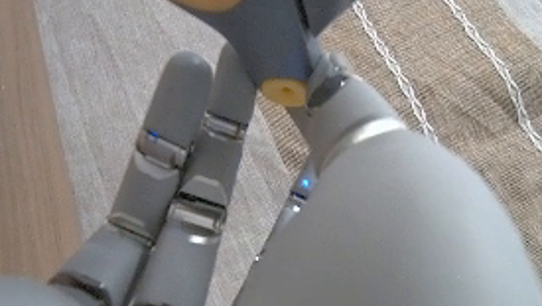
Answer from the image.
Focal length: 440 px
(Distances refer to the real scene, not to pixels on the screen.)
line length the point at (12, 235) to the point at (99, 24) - 0.321m.
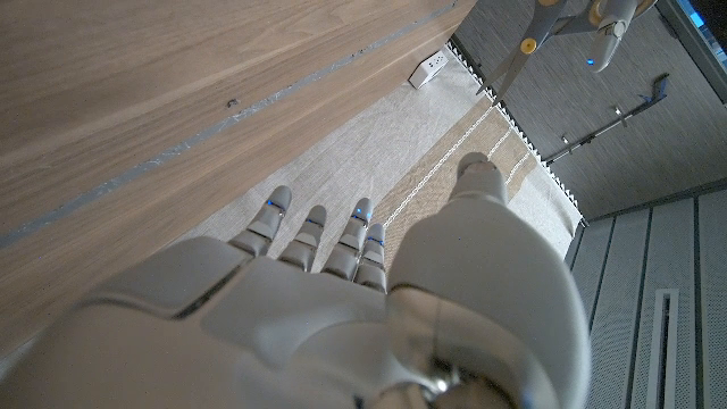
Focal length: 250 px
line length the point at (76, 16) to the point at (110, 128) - 0.093m.
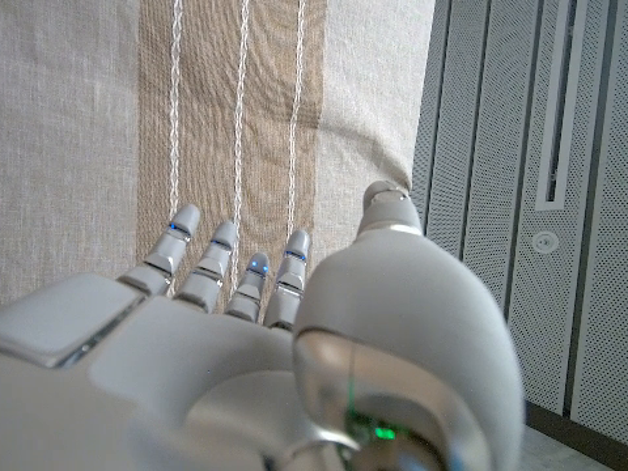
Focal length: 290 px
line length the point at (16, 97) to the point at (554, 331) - 1.484m.
